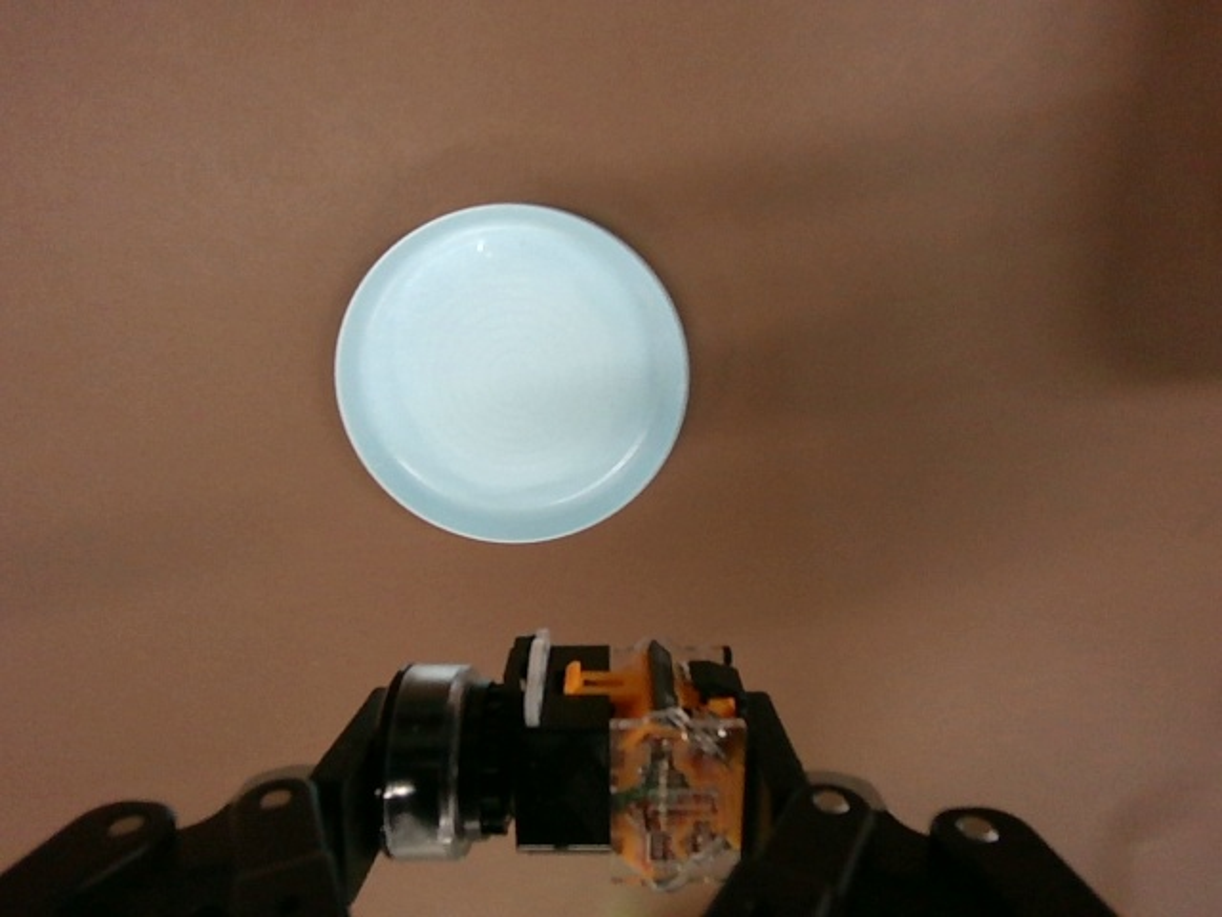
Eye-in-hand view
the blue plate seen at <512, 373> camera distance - 40.8 cm
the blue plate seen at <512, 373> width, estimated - 18.6 cm
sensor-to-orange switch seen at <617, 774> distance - 12.8 cm
